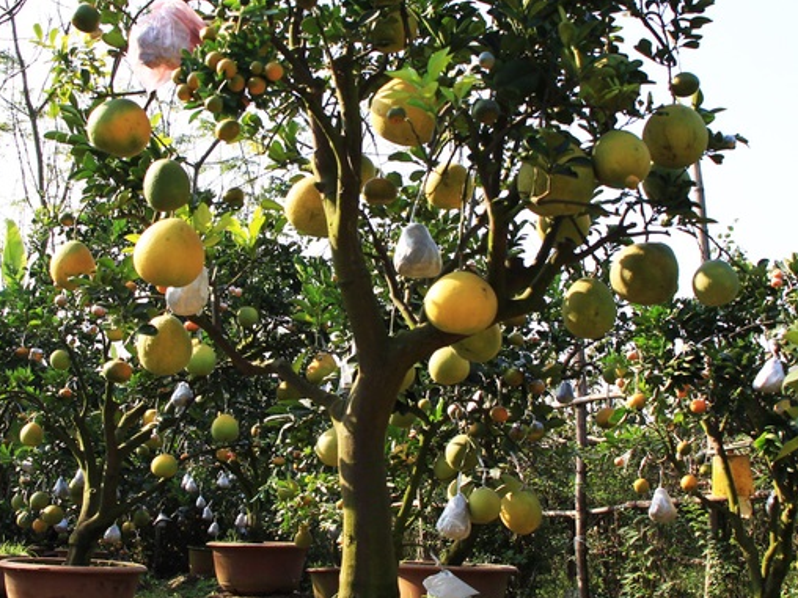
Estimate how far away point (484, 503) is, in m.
3.447
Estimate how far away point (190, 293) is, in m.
2.588
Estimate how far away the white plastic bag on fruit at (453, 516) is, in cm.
359.2
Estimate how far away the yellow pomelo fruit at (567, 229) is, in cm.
245.1
